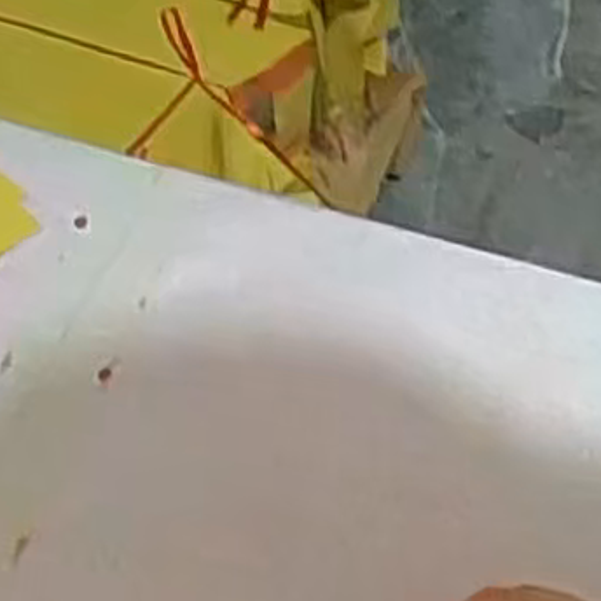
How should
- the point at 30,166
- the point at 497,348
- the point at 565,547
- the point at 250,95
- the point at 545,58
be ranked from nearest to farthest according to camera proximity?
1. the point at 565,547
2. the point at 497,348
3. the point at 30,166
4. the point at 250,95
5. the point at 545,58

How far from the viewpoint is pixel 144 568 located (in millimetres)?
437

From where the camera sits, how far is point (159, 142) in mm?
1138

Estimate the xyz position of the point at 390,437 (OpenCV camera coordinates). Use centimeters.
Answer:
(3.3, 4.9, 46.2)

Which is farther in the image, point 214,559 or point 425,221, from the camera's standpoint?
point 425,221

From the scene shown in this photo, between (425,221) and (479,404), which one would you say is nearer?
(479,404)

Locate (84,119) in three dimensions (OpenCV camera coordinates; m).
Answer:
(-0.213, -0.180, 1.273)

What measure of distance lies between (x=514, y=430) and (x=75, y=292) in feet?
0.571

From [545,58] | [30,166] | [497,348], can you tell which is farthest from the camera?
[545,58]

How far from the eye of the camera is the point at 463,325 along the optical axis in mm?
485

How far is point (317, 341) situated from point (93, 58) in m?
0.809

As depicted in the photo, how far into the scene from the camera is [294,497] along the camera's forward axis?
453 millimetres

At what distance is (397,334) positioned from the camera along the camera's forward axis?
1.586 feet

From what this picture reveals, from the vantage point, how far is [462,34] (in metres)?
1.857

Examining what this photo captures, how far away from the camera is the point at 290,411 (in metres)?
0.467

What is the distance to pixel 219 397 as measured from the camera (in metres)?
0.471

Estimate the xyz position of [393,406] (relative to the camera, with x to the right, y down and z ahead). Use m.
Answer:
(0.034, 0.039, 0.468)

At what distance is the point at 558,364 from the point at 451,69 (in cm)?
137.4

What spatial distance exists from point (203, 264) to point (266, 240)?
0.027 meters

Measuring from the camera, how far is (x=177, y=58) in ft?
4.012

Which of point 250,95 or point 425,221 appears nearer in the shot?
point 250,95

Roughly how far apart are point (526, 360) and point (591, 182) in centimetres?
129.3

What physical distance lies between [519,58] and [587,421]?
56.67 inches
